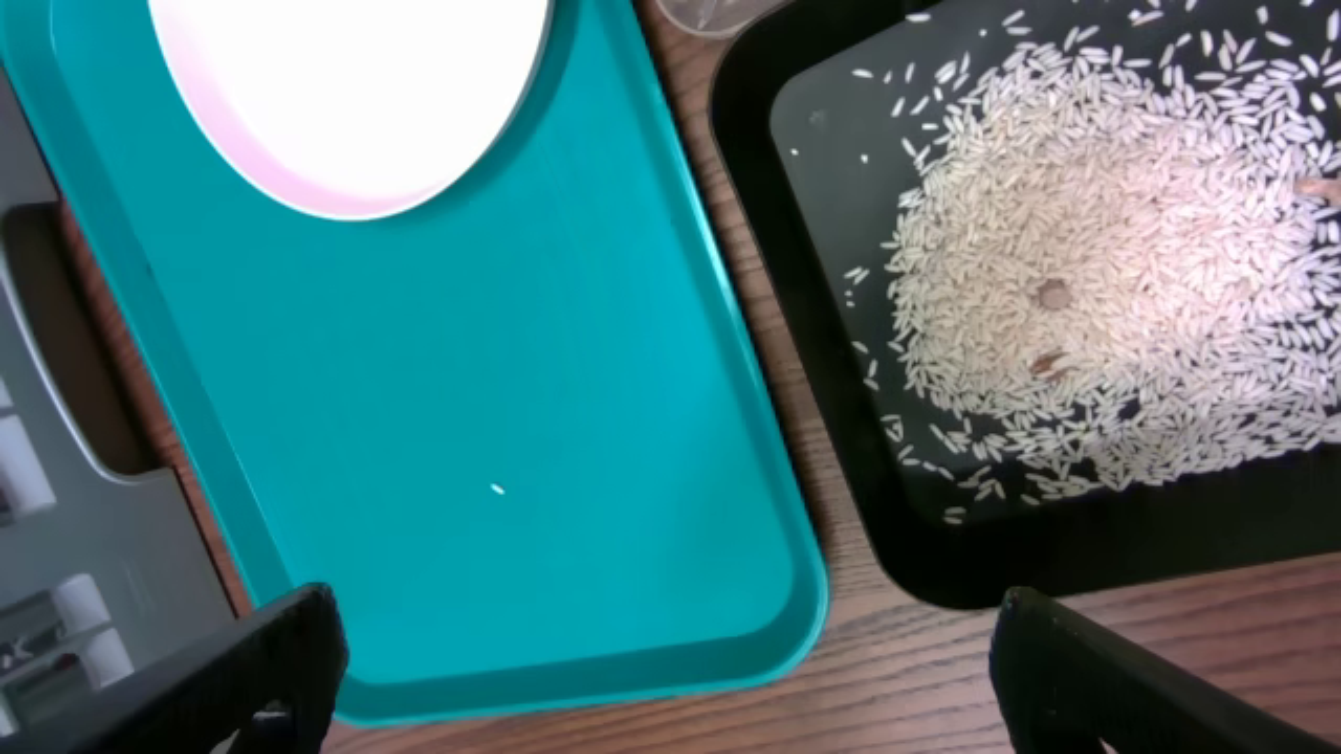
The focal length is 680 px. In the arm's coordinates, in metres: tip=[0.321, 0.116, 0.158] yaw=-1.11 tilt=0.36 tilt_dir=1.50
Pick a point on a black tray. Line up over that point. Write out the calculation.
Black tray: pixel (1254, 514)
Going straight down, the gripper lands at: (802, 372)
Gap right in the image ≈ 0.133 m
Gap up in the image ≈ -0.030 m
Image right, in the arm's axes = (cos(yaw), sin(yaw)) = (cos(-1.11), sin(-1.11)) = (0.445, -0.896)
Image up, in the arm's axes = (-sin(yaw), cos(yaw)) = (0.896, 0.445)
Move = gap right × image right + gap up × image up = 0.133 × (0.445, -0.896) + (-0.030) × (0.896, 0.445) = (0.032, -0.133) m
New position = tip + move = (0.321, 0.116) + (0.032, -0.133) = (0.353, -0.017) m
Distance to move = √(0.032² + (-0.133)²) = 0.137 m
Lined up before moving (within 0.02 m)? 0.137 ≥ 0.02, so no
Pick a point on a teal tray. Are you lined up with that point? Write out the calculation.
Teal tray: pixel (453, 348)
Going straight down, the gripper lands at: (802, 372)
Gap right in the image ≈ -0.151 m
Gap up in the image ≈ -0.005 m (as if seen from straight overhead; perspective puts the point's pixel above the landing spot)
Image right, in the arm's axes = (cos(yaw), sin(yaw)) = (cos(-1.11), sin(-1.11)) = (0.445, -0.896)
Image up, in the arm's axes = (-sin(yaw), cos(yaw)) = (0.896, 0.445)
Move = gap right × image right + gap up × image up = -0.151 × (0.445, -0.896) + (-0.005) × (0.896, 0.445) = (-0.072, 0.133) m
New position = tip + move = (0.321, 0.116) + (-0.072, 0.133) = (0.249, 0.249) m
Distance to move = √((-0.072)² + 0.133²) = 0.151 m
Lined up (within 0.02 m)? 0.151 ≥ 0.02, so no
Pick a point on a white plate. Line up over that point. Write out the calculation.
White plate: pixel (350, 95)
Going straight down, the gripper lands at: (802, 372)
Gap right in the image ≈ -0.189 m
Gap up in the image ≈ 0.099 m
Image right, in the arm's axes = (cos(yaw), sin(yaw)) = (cos(-1.11), sin(-1.11)) = (0.445, -0.896)
Image up, in the arm's axes = (-sin(yaw), cos(yaw)) = (0.896, 0.445)
Move = gap right × image right + gap up × image up = -0.189 × (0.445, -0.896) + 0.099 × (0.896, 0.445) = (0.005, 0.213) m
New position = tip + move = (0.321, 0.116) + (0.005, 0.213) = (0.326, 0.329) m
Distance to move = √(0.005² + 0.213²) = 0.213 m
Lined up before moving (within 0.02 m)? 0.213 ≥ 0.02, so no
